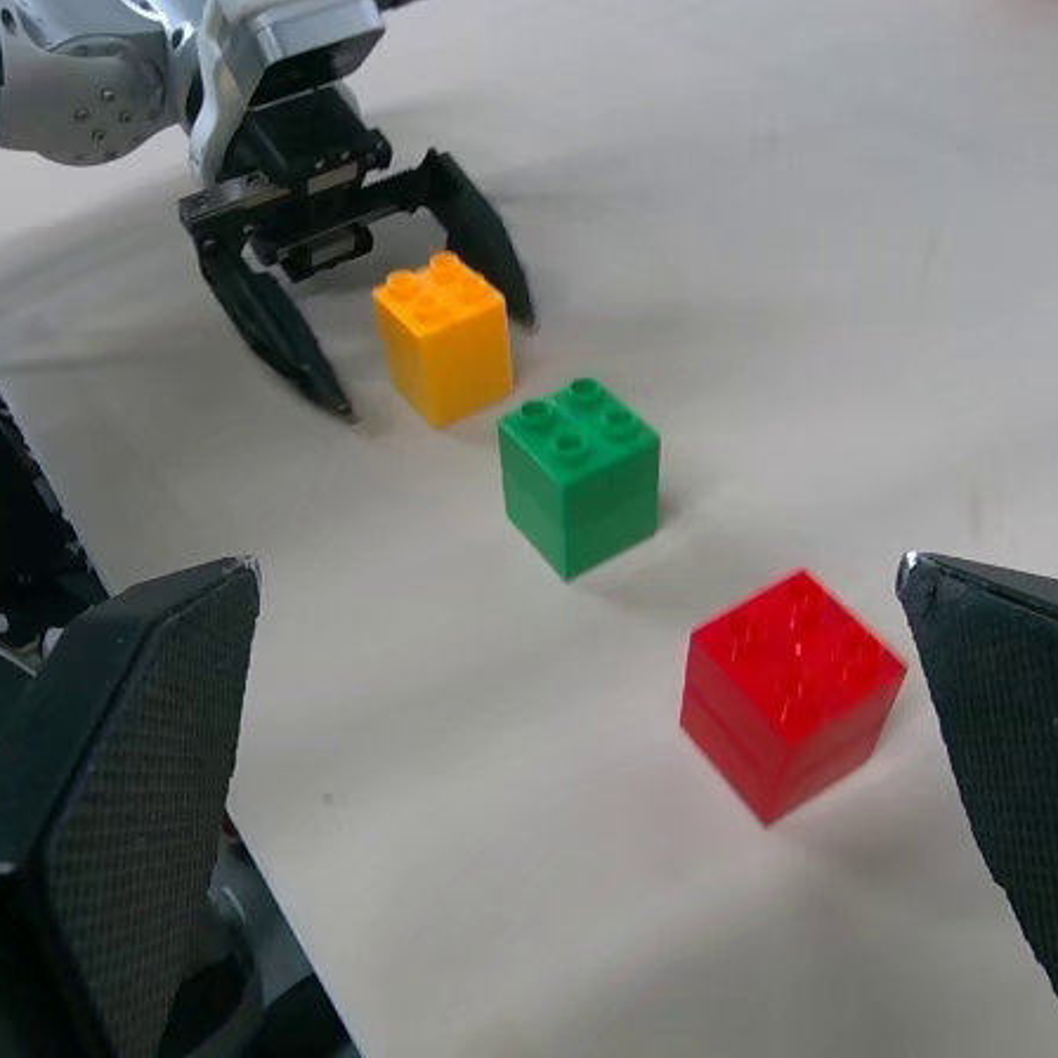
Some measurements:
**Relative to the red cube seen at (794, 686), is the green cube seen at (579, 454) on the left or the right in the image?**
left

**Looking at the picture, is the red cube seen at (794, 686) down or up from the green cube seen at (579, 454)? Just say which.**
down

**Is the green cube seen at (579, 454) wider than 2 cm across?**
Yes.

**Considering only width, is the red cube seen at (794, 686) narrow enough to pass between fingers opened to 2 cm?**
No.

